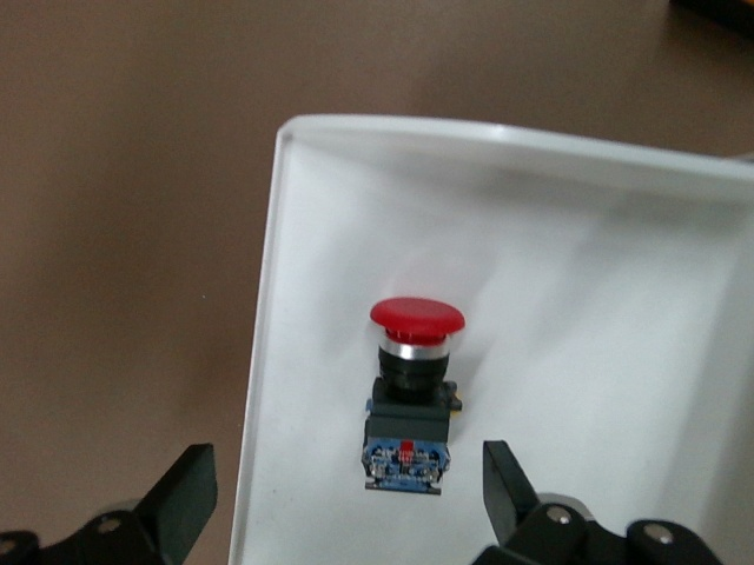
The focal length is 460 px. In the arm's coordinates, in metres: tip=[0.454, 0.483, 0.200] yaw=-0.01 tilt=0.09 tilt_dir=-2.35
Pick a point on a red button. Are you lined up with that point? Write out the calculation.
Red button: pixel (412, 394)
Spot straight below the gripper: (366, 374)
Gap right in the picture ~ 0.024 m
Gap up in the picture ~ -0.003 m
Picture right, in the arm's axes = (cos(yaw), sin(yaw)) = (cos(-0.01), sin(-0.01)) = (1.000, -0.010)
Picture up, in the arm's axes = (-sin(yaw), cos(yaw)) = (0.010, 1.000)
Move = gap right * picture right + gap up * picture up = 0.024 * (1.000, -0.010) + (-0.003) * (0.010, 1.000) = (0.024, -0.003) m
Target = tip + move = (0.454, 0.483) + (0.024, -0.003) = (0.478, 0.480) m
Length of the move = sqrt(0.024**2 + (-0.003)**2) = 0.024 m
Lined up (within 0.02 m)? 0.024 >= 0.02, so no
